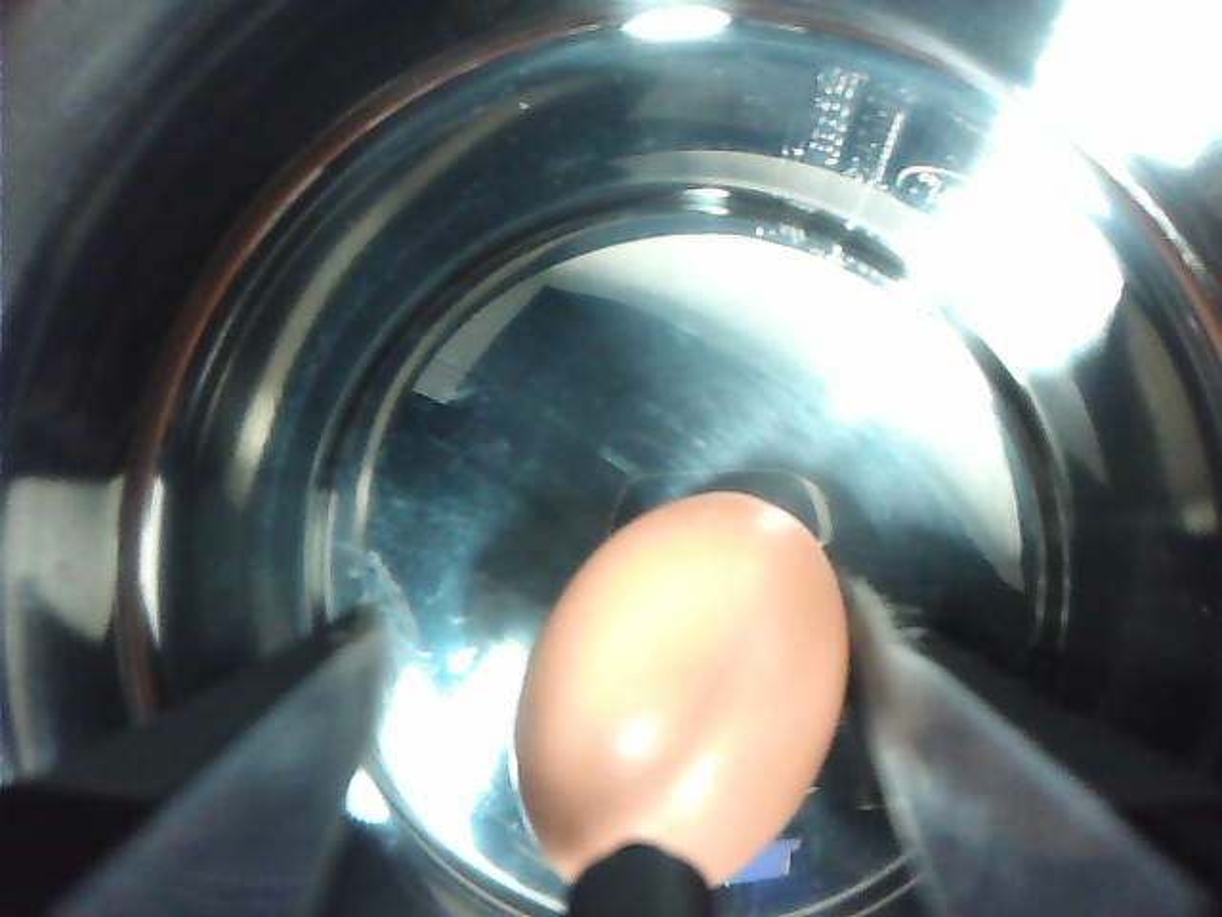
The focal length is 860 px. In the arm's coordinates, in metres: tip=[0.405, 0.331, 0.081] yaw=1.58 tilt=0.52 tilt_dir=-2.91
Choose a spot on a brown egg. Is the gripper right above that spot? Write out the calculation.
Brown egg: at (690, 669)
Where the gripper would land: (625, 622)
Error right in the image ≈ 0.011 m
Error up in the image ≈ -0.003 m
Image right, in the arm's axes = (cos(yaw), sin(yaw)) = (cos(1.58), sin(1.58)) = (-0.009, 1.000)
Image up, in the arm's axes = (-sin(yaw), cos(yaw)) = (-1.000, -0.009)
Move = error right × image right + error up × image up = 0.011 × (-0.009, 1.000) + (-0.003) × (-1.000, -0.009) = (0.003, 0.011) m
Goal = tip + move = (0.405, 0.331) + (0.003, 0.011) = (0.408, 0.342) m
Distance to move = √(0.003² + 0.011²) = 0.011 m
Lined up (within 0.02 m)? 0.011 < 0.02, so yes
